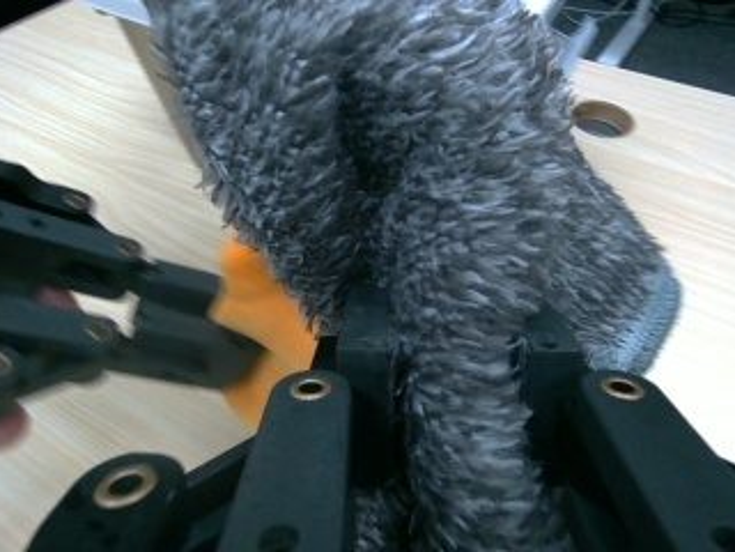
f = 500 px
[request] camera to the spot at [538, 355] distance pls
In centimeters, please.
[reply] 7.4
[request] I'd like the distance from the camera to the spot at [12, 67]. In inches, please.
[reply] 18.0
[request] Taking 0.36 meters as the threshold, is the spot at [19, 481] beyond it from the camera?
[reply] No.
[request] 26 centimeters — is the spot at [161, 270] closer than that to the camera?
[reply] Yes.
